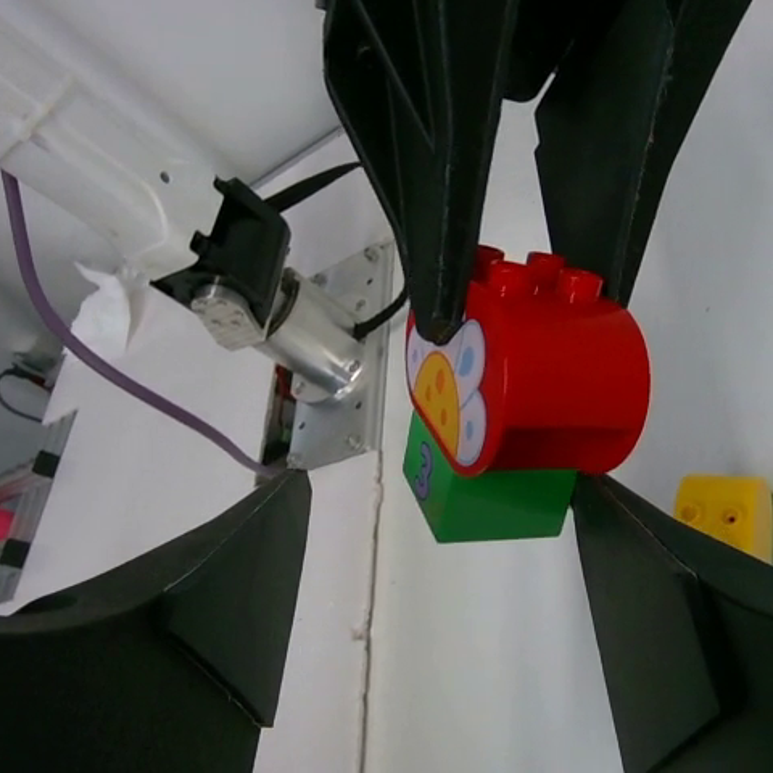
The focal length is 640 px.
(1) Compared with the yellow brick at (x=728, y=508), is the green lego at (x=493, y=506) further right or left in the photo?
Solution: left
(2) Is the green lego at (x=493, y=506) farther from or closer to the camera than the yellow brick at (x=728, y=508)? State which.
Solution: closer
